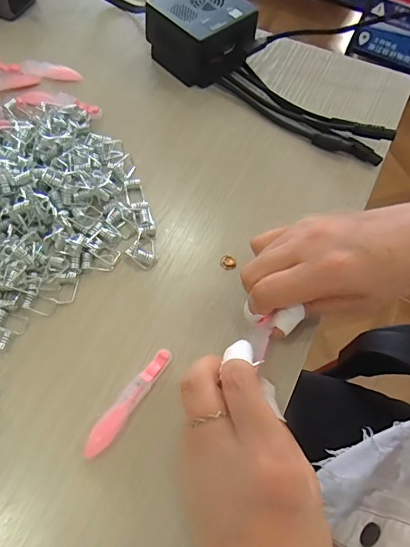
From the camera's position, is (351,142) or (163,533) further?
(351,142)

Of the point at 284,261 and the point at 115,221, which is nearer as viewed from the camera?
the point at 284,261

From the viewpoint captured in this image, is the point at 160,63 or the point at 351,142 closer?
the point at 351,142

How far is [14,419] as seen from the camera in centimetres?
24.2

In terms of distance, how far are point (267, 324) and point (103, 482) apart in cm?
13.7

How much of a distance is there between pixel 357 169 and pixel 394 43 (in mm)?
1303

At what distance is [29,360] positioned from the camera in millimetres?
261

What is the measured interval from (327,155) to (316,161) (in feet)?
0.033

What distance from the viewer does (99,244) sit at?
0.995ft

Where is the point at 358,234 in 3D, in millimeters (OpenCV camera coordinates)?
(87, -22, 250)

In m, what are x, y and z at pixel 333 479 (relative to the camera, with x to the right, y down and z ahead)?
(0.108, 0.176, 0.357)

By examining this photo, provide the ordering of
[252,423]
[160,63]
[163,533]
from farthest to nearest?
[160,63], [163,533], [252,423]

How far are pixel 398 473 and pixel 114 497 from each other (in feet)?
0.635

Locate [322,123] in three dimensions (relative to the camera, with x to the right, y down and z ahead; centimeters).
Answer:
(9.9, -12.8, 37.3)

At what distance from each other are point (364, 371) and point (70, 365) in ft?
1.165

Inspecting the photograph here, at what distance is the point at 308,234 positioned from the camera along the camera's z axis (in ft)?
0.833

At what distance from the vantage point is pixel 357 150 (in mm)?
361

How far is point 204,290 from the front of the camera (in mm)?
300

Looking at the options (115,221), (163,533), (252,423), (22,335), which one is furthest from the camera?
(115,221)

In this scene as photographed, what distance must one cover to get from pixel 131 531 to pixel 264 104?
35.1 centimetres

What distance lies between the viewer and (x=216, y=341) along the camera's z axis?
0.918 ft

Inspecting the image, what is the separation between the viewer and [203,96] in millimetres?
391

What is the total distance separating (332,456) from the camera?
0.381 m
